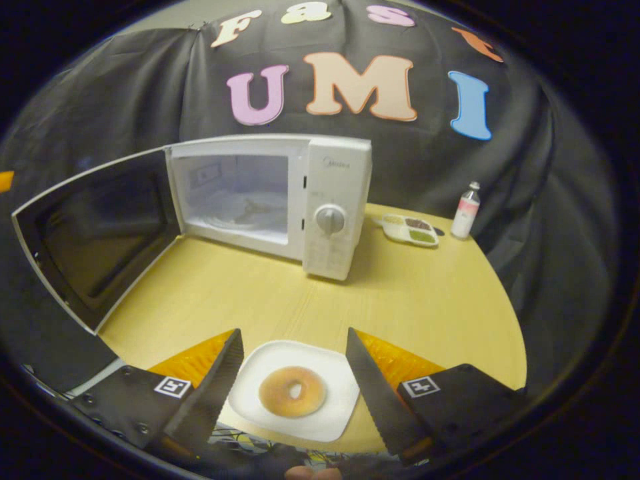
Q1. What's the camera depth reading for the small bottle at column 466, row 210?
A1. 511 millimeters

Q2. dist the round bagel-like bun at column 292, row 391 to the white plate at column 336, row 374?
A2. 63 millimeters

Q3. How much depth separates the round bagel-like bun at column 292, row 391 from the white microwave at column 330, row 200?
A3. 111 millimeters

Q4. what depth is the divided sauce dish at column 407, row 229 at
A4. 558 millimeters

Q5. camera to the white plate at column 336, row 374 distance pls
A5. 221 millimeters

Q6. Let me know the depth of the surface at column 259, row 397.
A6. 180 millimeters

